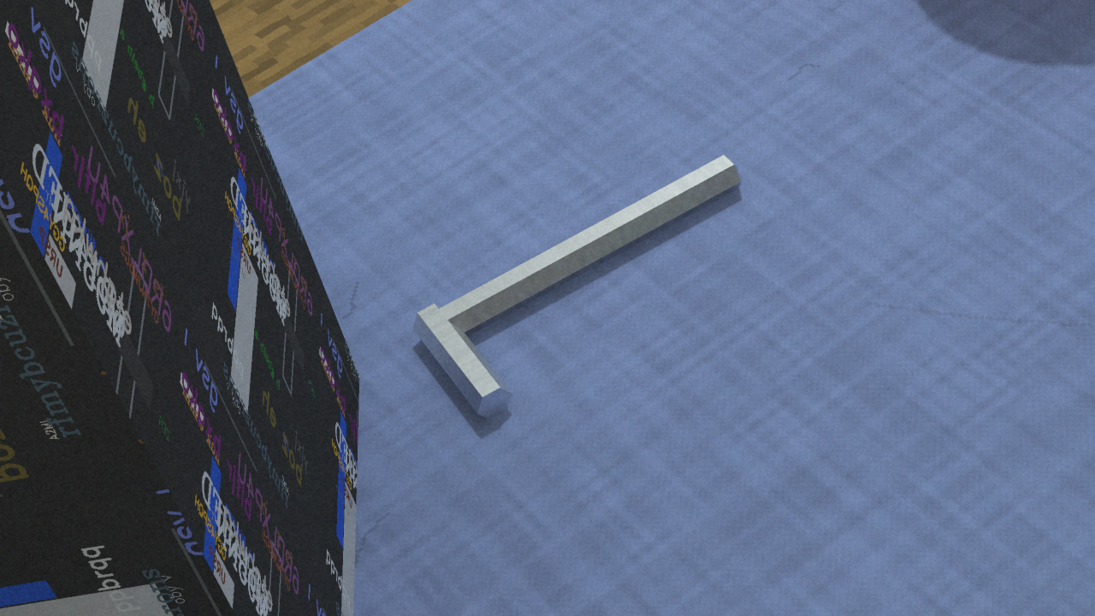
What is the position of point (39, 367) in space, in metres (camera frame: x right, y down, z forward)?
(-0.056, 0.007, 0.220)

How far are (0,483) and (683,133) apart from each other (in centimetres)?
18.5

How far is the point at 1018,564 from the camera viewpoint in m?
0.302

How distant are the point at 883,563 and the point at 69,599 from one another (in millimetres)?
126

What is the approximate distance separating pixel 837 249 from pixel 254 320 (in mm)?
116

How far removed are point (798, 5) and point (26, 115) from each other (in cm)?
22.6

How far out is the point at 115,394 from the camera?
0.224 metres

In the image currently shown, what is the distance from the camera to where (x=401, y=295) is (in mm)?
370

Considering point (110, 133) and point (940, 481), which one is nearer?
point (110, 133)

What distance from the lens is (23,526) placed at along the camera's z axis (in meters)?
0.240

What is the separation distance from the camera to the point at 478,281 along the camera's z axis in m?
0.368

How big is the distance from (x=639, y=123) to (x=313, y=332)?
0.310 ft

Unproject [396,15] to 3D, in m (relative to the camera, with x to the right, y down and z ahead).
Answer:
(-0.033, -0.063, 0.431)

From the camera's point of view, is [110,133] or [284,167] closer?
[110,133]

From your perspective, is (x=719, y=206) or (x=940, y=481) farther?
(x=719, y=206)

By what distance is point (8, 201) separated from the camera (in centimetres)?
20.3

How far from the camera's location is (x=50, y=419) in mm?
227

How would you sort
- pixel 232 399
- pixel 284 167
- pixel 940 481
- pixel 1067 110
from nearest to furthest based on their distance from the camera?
pixel 232 399
pixel 940 481
pixel 1067 110
pixel 284 167

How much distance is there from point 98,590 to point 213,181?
6.2 centimetres

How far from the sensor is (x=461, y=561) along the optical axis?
324mm

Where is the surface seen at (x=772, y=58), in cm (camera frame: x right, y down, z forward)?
(4.5, -5.0, 39.6)

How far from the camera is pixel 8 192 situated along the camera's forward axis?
20.2 centimetres

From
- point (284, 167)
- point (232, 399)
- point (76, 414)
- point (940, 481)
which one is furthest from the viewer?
point (284, 167)
